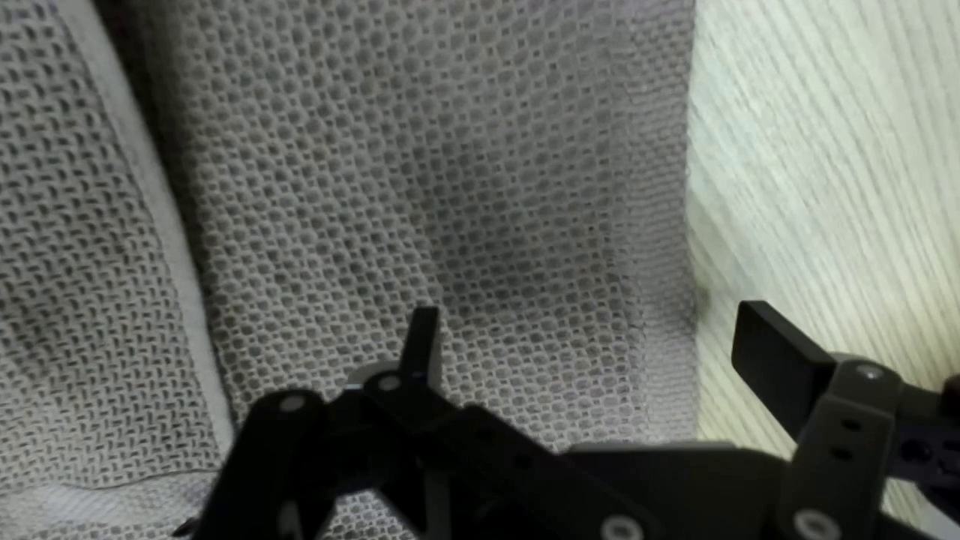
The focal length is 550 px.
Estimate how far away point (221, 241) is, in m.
0.166
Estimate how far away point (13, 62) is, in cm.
13.2
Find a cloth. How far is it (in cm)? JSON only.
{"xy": [421, 148], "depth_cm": 15.3}
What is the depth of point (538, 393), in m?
0.182
